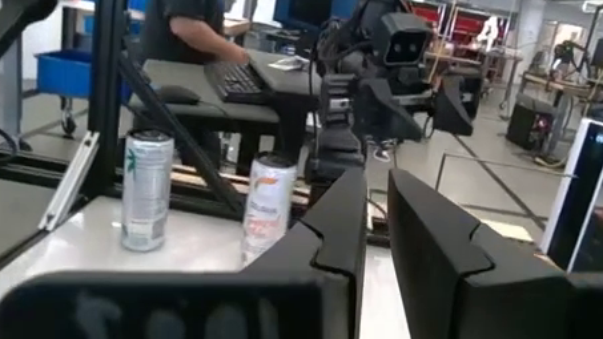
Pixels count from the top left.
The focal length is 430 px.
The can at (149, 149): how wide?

Something like 5cm.

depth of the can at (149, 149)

About 53cm from the camera.

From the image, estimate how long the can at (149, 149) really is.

About 16cm, I think.

